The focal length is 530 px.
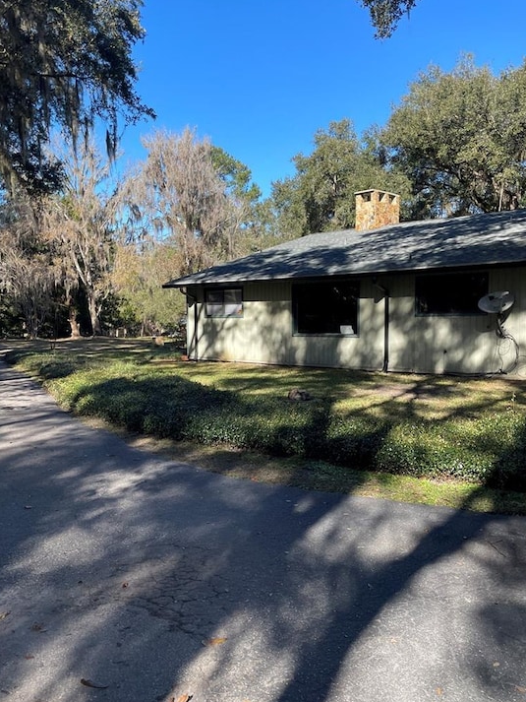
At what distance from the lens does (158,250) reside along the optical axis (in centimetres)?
2830

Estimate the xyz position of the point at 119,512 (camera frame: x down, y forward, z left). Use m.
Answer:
(1.32, 4.31, 1.17)

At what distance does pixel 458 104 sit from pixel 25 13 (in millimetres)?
17071

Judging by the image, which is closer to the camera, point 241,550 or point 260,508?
point 241,550

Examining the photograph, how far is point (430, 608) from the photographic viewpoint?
9.12ft

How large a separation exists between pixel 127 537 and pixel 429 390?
7.32 meters

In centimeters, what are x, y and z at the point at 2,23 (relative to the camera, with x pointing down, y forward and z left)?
(-560, 936, 446)

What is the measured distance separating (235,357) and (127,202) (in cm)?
1716

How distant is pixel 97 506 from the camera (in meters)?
4.46

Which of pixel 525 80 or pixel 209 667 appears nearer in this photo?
pixel 209 667

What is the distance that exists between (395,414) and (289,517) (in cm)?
364

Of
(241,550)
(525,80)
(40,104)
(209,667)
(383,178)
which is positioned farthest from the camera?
(383,178)

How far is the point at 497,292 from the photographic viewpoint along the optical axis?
447 inches

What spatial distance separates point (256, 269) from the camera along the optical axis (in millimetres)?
15877

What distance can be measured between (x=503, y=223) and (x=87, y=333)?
105ft

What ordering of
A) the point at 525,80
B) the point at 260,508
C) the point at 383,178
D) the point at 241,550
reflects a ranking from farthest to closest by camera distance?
the point at 383,178
the point at 525,80
the point at 260,508
the point at 241,550

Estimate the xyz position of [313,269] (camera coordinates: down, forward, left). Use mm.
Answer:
(-2141, 14105, -1324)

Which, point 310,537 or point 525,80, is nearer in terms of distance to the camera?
point 310,537

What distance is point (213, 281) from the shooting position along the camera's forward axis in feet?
52.0

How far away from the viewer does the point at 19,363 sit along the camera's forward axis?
16.6 metres

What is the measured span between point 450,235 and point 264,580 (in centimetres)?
1249

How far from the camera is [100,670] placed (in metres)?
2.32

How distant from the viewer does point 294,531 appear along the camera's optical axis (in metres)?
3.88
